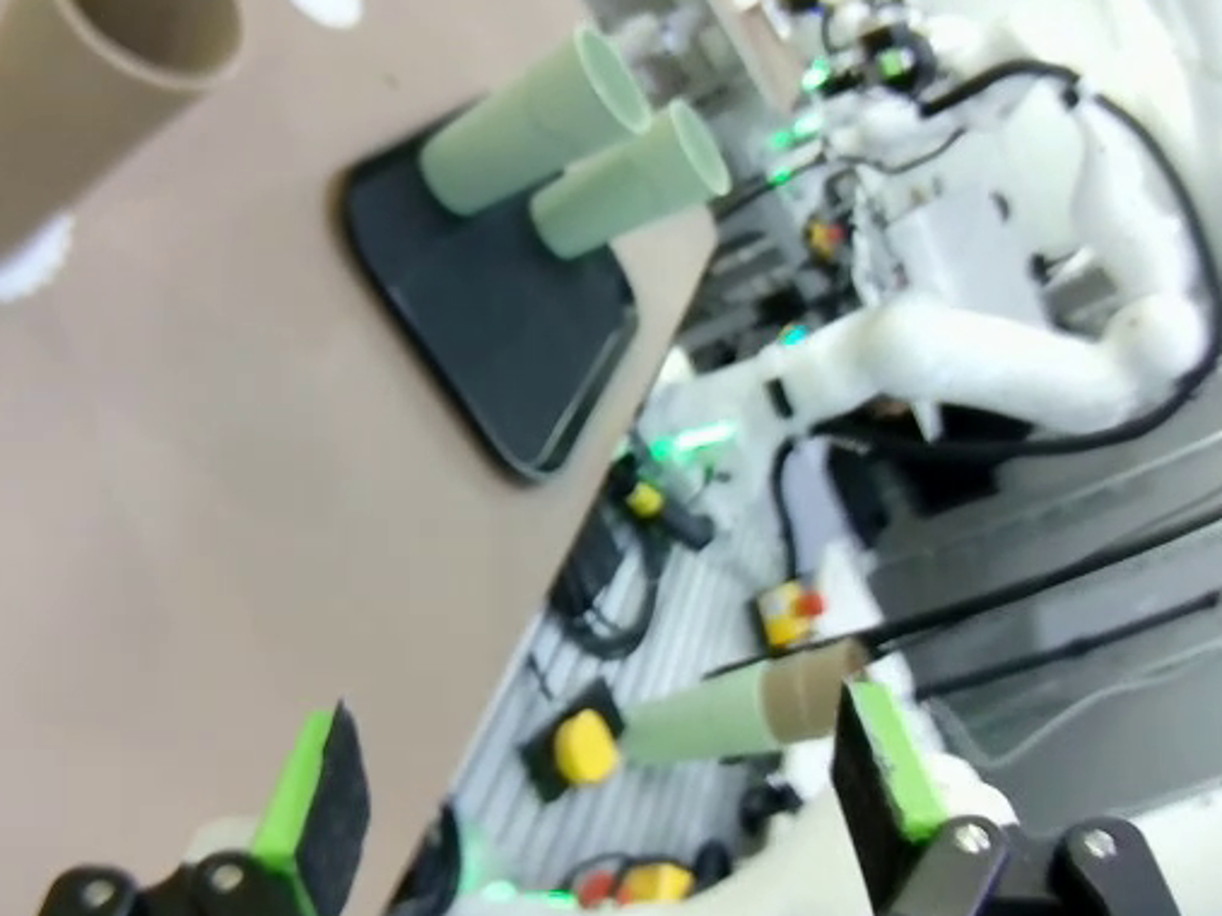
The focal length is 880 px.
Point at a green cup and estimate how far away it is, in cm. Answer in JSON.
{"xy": [577, 102], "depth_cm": 57.1}
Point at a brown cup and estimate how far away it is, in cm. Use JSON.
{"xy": [30, 102], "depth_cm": 25.0}
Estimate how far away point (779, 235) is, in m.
2.354
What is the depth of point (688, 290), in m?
1.020
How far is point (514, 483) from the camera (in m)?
0.611
